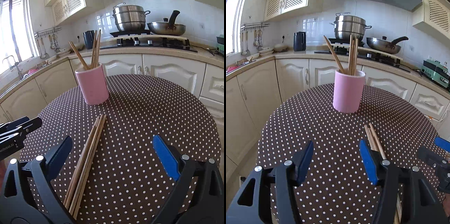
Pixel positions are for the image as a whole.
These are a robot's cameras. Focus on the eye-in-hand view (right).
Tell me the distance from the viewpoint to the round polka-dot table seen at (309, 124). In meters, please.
approximately 0.253 m

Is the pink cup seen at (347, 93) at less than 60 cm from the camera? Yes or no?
yes

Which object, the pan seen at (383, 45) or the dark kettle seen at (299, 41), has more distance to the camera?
the dark kettle

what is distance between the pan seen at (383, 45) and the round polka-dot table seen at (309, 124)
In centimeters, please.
approximately 78.5 cm

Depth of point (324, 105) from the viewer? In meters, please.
approximately 0.323 m

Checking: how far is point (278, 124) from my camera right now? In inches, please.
approximately 9.4 in

